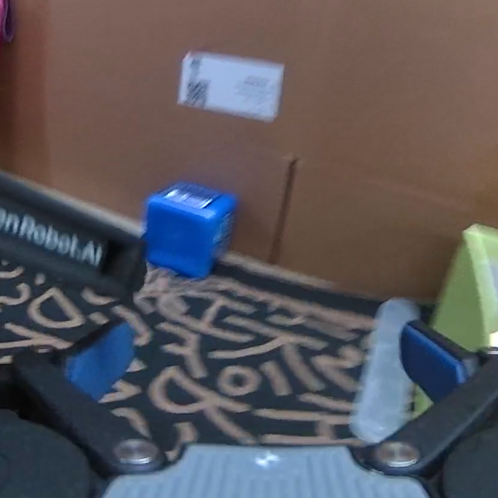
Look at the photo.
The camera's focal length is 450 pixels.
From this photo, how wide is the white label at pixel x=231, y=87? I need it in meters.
0.046 meters
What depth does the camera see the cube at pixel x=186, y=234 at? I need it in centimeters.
31.6 centimeters
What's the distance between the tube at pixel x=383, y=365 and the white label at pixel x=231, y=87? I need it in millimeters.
228 millimeters
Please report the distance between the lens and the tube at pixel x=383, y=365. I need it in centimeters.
26.7 centimeters
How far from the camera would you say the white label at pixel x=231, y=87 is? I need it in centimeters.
33.0 centimeters
